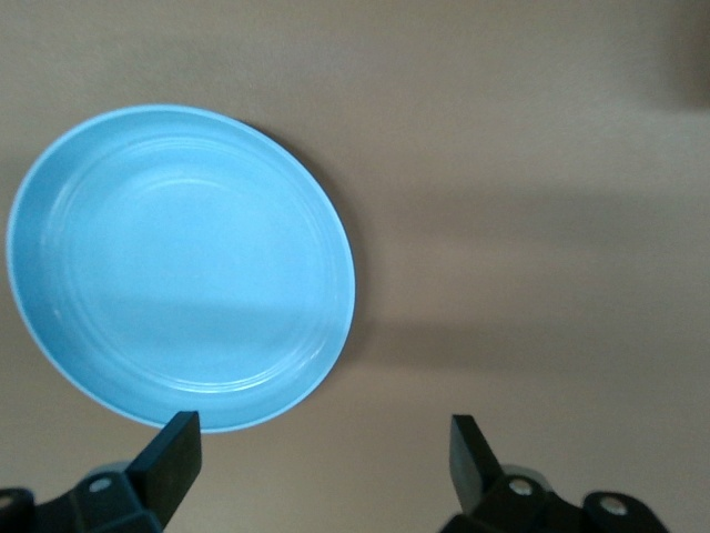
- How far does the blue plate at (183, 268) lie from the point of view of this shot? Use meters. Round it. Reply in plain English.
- Seen from the camera, the blue plate at (183, 268) lies at a depth of 0.26 m.
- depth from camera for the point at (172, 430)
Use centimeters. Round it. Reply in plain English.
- The point at (172, 430) appears at a camera distance of 13 cm.
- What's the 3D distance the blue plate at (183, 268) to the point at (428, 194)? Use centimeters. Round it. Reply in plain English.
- The distance separating the blue plate at (183, 268) and the point at (428, 194) is roughly 16 cm.
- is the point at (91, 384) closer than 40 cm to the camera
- yep
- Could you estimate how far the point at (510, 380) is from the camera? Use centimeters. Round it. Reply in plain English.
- In this image, the depth of the point at (510, 380) is roughly 29 cm.
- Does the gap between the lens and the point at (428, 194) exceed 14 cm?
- yep
